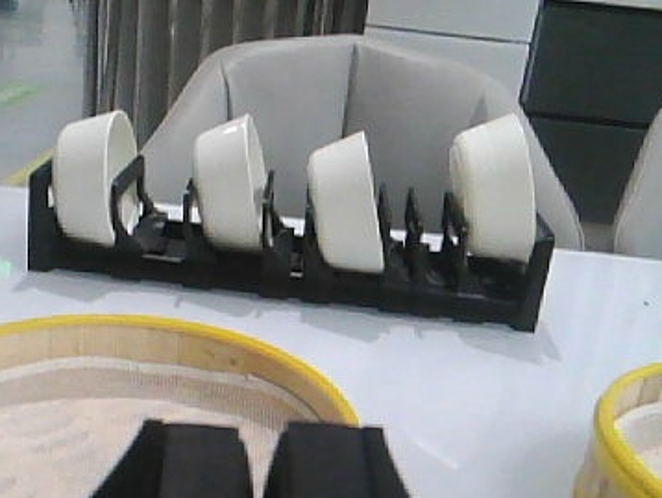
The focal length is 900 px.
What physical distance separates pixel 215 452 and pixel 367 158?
1.972ft

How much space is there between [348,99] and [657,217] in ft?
1.172

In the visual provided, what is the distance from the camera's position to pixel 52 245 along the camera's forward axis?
701 millimetres

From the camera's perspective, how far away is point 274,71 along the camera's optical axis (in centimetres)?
102.8

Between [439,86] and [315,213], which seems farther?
[439,86]

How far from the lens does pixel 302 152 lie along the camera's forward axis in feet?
3.402

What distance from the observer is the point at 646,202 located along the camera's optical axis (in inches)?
39.58

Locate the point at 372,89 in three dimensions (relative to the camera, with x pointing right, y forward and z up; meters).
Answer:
(0.046, 1.047, 0.181)

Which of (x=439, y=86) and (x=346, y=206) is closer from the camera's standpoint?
(x=346, y=206)

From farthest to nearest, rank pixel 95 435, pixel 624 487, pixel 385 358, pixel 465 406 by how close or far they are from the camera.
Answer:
pixel 385 358, pixel 465 406, pixel 95 435, pixel 624 487

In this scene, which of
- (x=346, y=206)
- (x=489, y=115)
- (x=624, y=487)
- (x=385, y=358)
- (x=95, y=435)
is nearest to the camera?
(x=624, y=487)

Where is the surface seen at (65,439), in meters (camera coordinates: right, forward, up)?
(-0.131, 0.437, -0.094)

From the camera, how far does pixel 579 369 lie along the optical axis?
2.164 feet

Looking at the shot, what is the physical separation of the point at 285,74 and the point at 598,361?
51.3cm

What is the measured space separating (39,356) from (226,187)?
10.14 inches

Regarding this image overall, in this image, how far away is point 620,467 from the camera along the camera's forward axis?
1.358 ft

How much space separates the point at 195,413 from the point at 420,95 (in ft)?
2.090

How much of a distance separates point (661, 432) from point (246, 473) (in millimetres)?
456

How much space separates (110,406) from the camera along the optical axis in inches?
18.58

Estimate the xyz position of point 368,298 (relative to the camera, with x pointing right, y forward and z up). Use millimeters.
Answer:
(29, 707, -39)

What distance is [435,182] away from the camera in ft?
3.343

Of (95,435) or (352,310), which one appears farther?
(352,310)

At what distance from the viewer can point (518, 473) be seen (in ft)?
1.696
